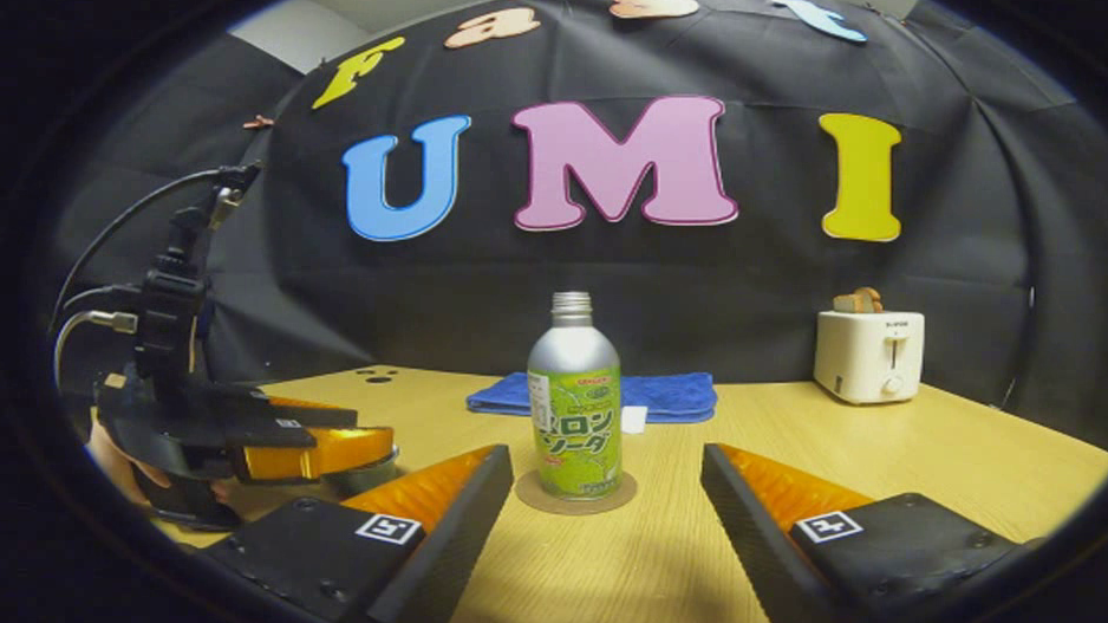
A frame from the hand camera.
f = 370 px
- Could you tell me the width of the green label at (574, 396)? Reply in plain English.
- Approximately 6.0 cm.
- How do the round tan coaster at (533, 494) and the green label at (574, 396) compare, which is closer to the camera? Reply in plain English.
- That's the green label.
